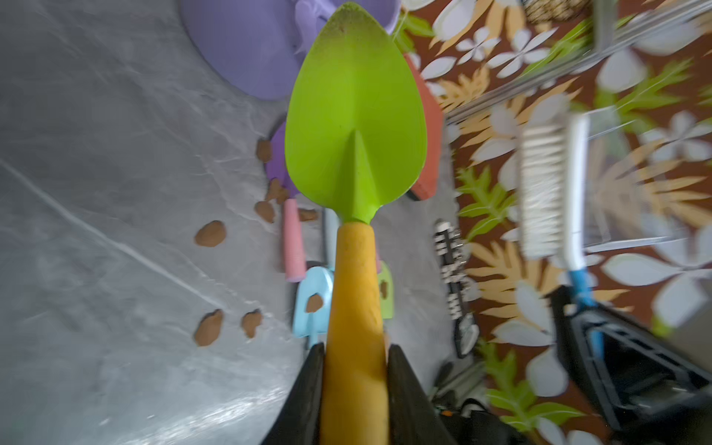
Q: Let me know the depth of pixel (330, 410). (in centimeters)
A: 7.4 cm
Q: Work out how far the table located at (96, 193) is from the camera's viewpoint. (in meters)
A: 0.215 m
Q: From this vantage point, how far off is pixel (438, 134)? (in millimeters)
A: 613 mm
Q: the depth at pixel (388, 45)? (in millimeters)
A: 125 mm
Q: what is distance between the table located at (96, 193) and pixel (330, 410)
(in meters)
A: 0.268 m
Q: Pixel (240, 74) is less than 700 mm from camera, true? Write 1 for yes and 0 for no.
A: 1
